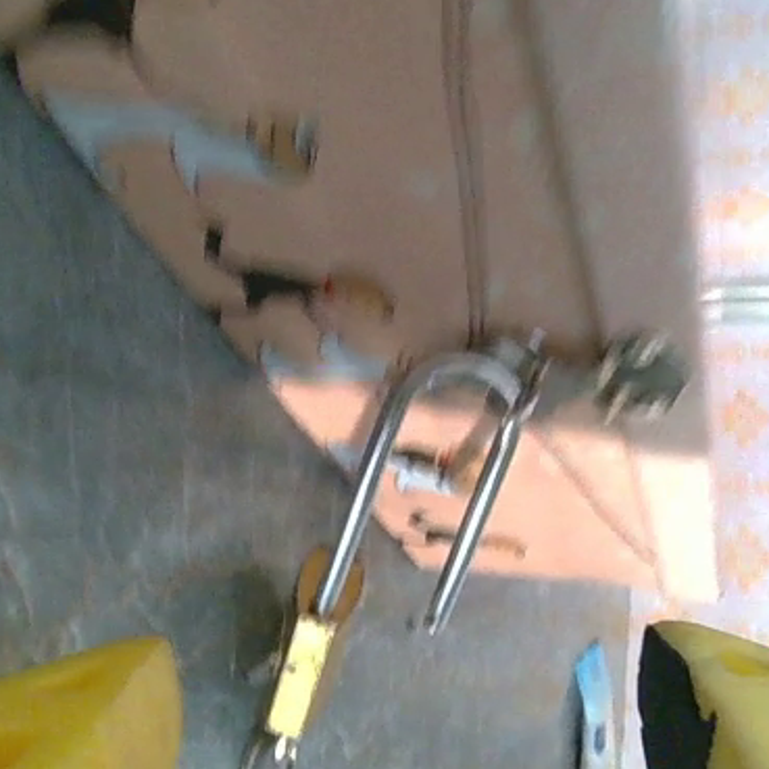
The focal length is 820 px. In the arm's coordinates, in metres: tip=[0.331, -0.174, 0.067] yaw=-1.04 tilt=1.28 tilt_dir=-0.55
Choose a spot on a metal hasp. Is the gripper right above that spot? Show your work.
Metal hasp: pixel (451, 369)
Spot straight below the gripper: (36, 624)
Gap right in the picture ≈ 0.039 m
Gap up in the picture ≈ 0.034 m
Picture right, in the arm's axes = (cos(yaw), sin(yaw)) = (cos(-1.04), sin(-1.04)) = (0.506, -0.862)
Picture up, in the arm's axes = (-sin(yaw), cos(yaw)) = (0.862, 0.506)
Move = gap right × picture right + gap up × picture up = 0.039 × (0.506, -0.862) + 0.034 × (0.862, 0.506) = (0.049, -0.016) m
Goal = tip + move = (0.331, -0.174) + (0.049, -0.016) = (0.380, -0.190) m
Length of the move = √(0.049² + (-0.016)²) = 0.052 m
Lined up (within 0.02 m)? 0.052 ≥ 0.02, so no
